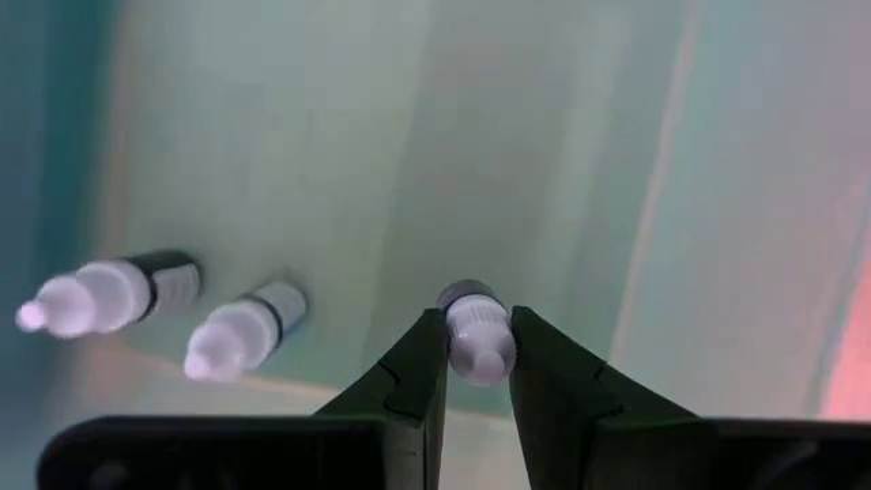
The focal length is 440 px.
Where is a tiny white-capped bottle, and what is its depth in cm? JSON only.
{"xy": [125, 290], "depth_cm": 11.1}
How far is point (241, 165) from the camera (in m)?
0.137
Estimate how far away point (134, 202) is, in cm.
13.8
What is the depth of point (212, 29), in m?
0.132
